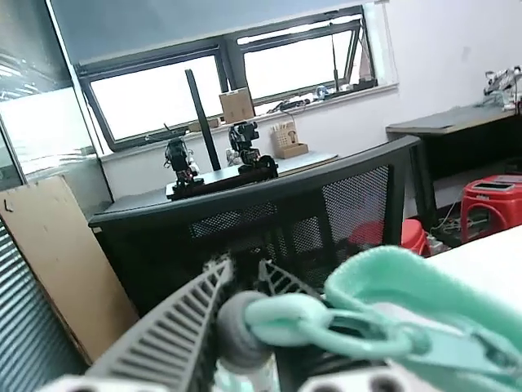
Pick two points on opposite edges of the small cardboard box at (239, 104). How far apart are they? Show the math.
True size ≈ 17.5 cm
Edges: (223, 109), (251, 102)
Apparent size = √((251 - 223)² + (109 - 102)²) = 29 px
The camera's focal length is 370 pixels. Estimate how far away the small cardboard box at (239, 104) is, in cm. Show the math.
Depth = focal length · true size / apparent size = 370 · 17.5 / 29 = 223.3 cm
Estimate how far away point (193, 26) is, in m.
2.089
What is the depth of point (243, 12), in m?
2.118
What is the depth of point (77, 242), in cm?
116.4
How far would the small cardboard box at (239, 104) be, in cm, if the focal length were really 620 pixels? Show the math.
Depth = focal length · true size / apparent size = 620 · 17.5 / 29 = 374.1 cm
